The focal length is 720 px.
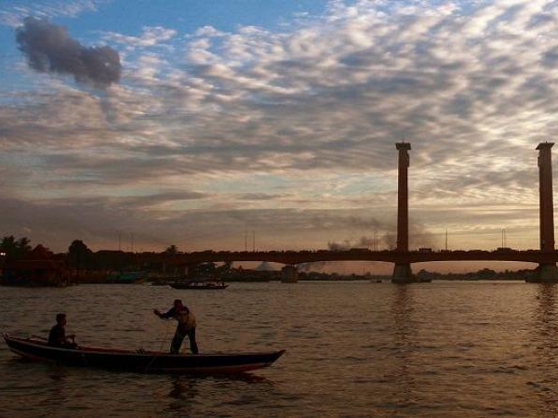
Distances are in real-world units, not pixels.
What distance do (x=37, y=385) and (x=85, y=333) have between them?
64.5 ft

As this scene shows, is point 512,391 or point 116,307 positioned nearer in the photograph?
point 512,391

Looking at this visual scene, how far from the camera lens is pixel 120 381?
26466 millimetres

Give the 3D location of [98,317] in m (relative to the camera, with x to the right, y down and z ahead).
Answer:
(-14.99, 9.00, 60.66)

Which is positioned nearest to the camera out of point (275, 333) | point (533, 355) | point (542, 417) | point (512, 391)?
point (542, 417)

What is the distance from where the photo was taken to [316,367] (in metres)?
30.0

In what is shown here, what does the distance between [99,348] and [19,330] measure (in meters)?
22.0

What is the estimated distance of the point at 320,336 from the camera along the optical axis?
43.2 m

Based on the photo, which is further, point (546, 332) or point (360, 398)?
point (546, 332)

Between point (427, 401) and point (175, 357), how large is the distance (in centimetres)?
965

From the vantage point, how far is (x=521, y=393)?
24.2 meters

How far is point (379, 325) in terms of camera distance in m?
52.4

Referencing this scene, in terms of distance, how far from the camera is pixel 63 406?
22385 mm

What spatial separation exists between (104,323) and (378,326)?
19.9 m

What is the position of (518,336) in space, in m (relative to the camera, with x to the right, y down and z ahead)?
(14.69, 7.86, 43.92)

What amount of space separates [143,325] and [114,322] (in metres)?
4.07

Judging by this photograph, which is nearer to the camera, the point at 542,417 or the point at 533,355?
the point at 542,417

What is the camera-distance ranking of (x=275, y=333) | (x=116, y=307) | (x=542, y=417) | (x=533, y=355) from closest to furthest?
(x=542, y=417) → (x=533, y=355) → (x=275, y=333) → (x=116, y=307)

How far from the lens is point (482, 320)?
5743cm

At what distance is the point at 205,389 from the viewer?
25096 millimetres

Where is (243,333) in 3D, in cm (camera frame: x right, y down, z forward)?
(-220, 771, 4471)

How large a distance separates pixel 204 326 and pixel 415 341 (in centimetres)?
1620

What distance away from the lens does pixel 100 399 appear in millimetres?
23305
